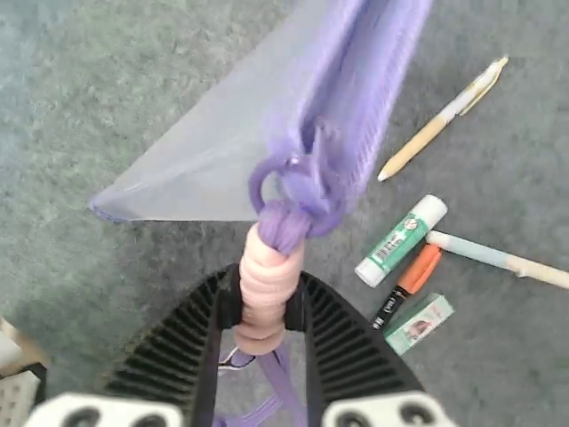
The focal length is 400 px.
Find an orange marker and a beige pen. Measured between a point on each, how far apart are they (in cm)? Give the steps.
Orange marker: pixel (408, 285), depth: about 30.0 cm
Beige pen: pixel (444, 116), depth: about 31.7 cm
Offset in the image plane: about 13.4 cm
Depth offset = 31.7 - 30.0 = 1.7 cm
Distance = sqrt(offset in the image plane^2 + depth offset^2) = sqrt(13.4^2 + 1.7^2) = 13.5 cm
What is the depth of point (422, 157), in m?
0.319
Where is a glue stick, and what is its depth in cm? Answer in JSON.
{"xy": [400, 238], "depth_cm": 29.8}
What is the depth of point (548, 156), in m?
0.326
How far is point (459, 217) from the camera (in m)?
0.318
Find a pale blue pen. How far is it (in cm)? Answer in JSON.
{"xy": [498, 260], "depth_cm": 31.0}
